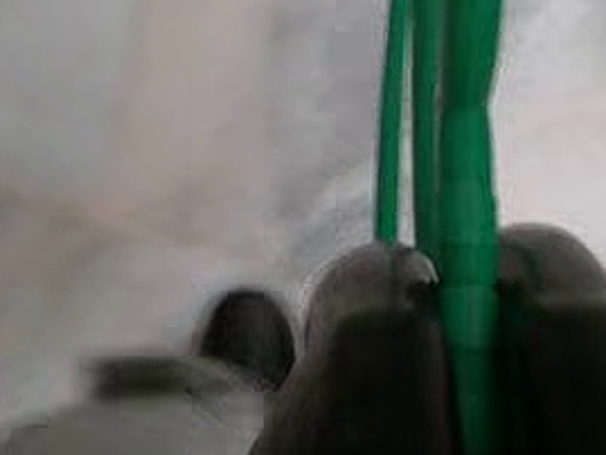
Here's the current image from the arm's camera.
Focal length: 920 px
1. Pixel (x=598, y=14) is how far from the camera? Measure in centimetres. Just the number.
60.7
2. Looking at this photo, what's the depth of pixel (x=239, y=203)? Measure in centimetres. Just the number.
60.1
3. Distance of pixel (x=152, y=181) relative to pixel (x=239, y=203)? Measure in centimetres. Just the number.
5.9
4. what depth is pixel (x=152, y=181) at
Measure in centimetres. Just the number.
60.3
